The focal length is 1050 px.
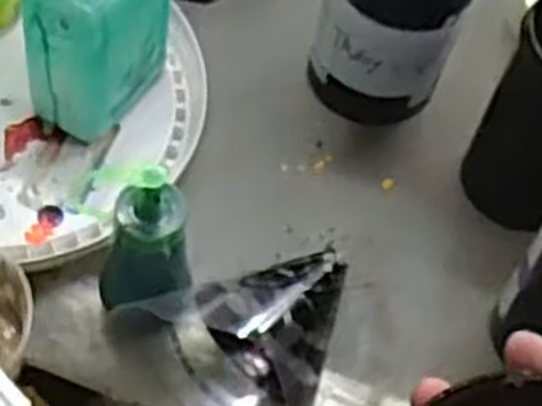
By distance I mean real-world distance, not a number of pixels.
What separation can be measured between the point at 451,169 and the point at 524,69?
11.7 cm

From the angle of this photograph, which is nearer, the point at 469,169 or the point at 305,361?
the point at 305,361

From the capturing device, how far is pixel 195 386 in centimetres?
69.6

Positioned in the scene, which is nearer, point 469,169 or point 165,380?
point 165,380

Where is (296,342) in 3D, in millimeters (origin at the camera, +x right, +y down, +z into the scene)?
(16, 88, 659)

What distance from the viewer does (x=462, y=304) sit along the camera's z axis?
0.752m

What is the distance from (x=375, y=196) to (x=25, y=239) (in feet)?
0.848

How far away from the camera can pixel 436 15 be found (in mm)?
732

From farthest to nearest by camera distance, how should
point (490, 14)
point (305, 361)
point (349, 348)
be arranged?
point (490, 14) > point (349, 348) > point (305, 361)

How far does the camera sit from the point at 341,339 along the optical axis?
732 mm

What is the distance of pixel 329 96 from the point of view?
819 millimetres

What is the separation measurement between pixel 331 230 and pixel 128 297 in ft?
0.562

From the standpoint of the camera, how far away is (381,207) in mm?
778

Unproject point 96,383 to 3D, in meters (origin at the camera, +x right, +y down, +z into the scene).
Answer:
(-0.116, 0.121, 0.689)

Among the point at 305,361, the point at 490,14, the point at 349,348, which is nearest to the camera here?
the point at 305,361

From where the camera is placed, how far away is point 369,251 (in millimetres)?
765

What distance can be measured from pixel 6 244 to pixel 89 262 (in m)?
0.061

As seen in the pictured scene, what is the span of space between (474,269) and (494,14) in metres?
0.218

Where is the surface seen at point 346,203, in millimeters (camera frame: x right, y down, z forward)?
(55, 0, 780)

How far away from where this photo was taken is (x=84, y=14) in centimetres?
65.7

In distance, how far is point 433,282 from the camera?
75.7 centimetres

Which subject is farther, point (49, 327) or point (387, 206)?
point (387, 206)

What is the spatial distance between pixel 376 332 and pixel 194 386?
137mm
